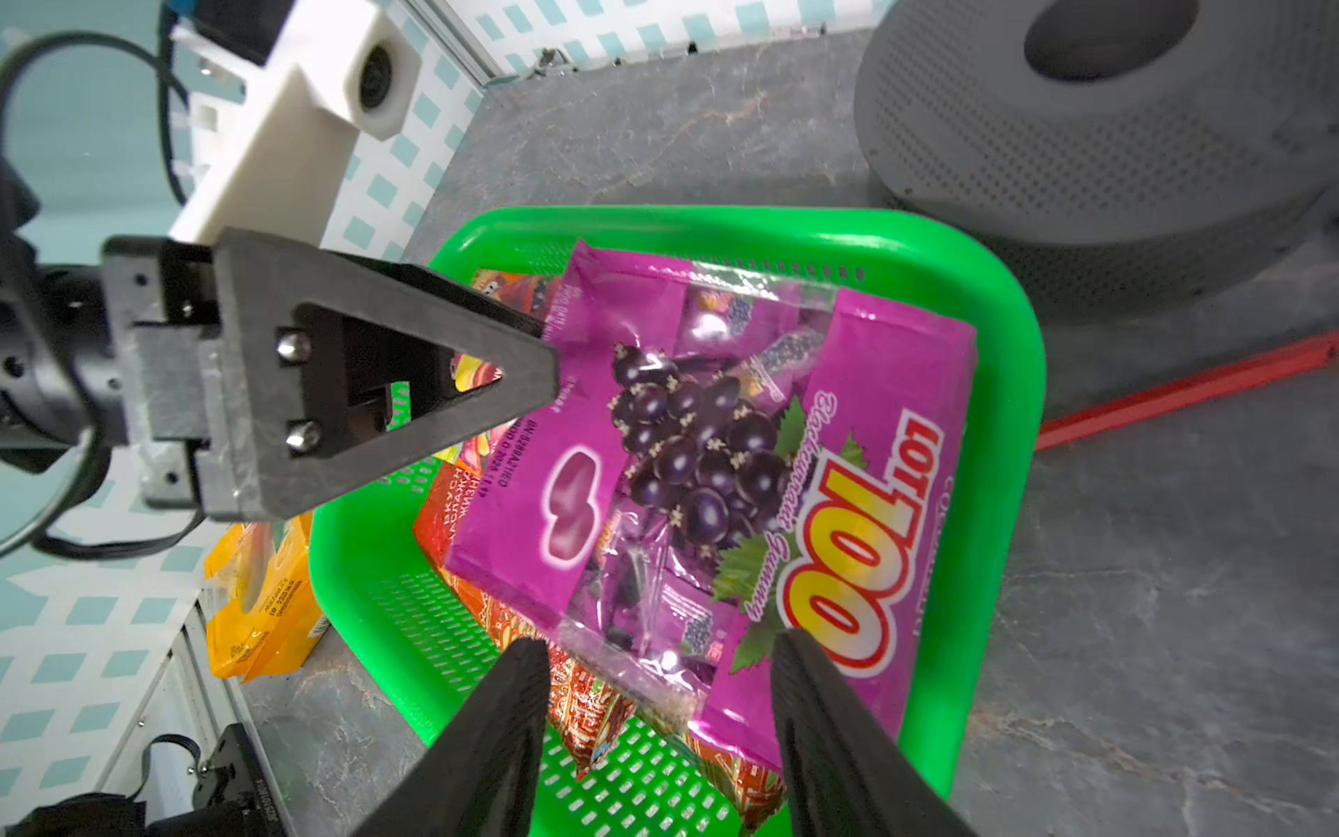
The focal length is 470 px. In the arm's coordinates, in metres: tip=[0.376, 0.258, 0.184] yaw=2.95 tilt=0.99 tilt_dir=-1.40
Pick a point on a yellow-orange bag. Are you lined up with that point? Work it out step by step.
Yellow-orange bag: at (267, 626)
Spot straight below the gripper: (736, 665)
Gap right in the picture: about -0.430 m
Gap up in the picture: about 0.012 m
Picture right, in the arm's axes = (cos(yaw), sin(yaw)) = (cos(2.95), sin(2.95)) = (-0.982, 0.190)
Picture up, in the arm's axes = (-sin(yaw), cos(yaw)) = (-0.190, -0.982)
Move = gap right * picture right + gap up * picture up = -0.430 * (-0.982, 0.190) + 0.012 * (-0.190, -0.982) = (0.420, -0.093) m
Target = tip + move = (0.376, 0.258) + (0.420, -0.093) = (0.796, 0.165) m
Length of the move = sqrt(0.420^2 + (-0.093)^2) = 0.430 m
Lined up (within 0.02 m)? 0.430 >= 0.02, so no
